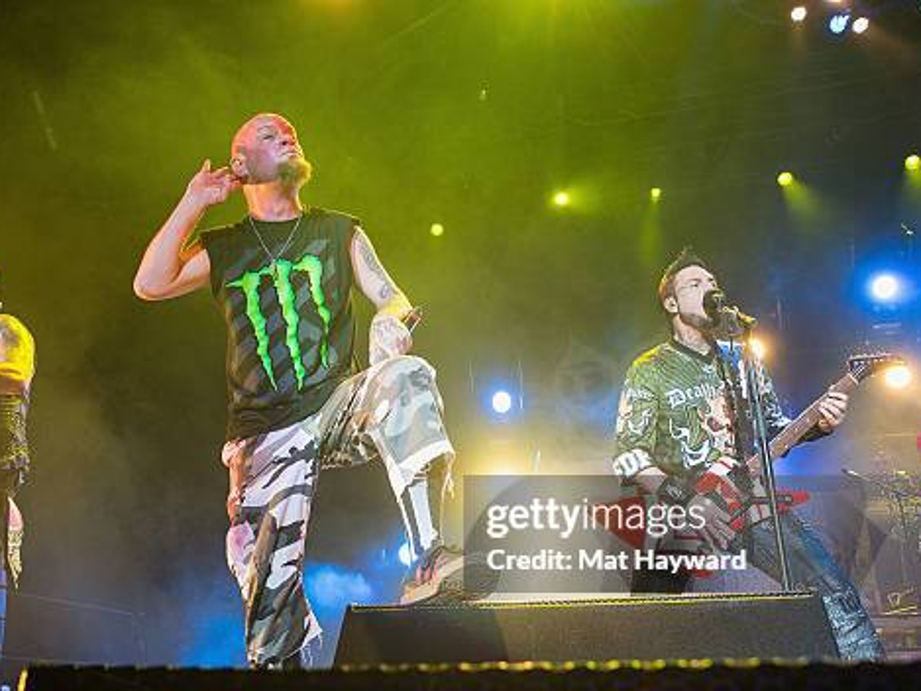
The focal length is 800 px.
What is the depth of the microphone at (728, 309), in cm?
402.7
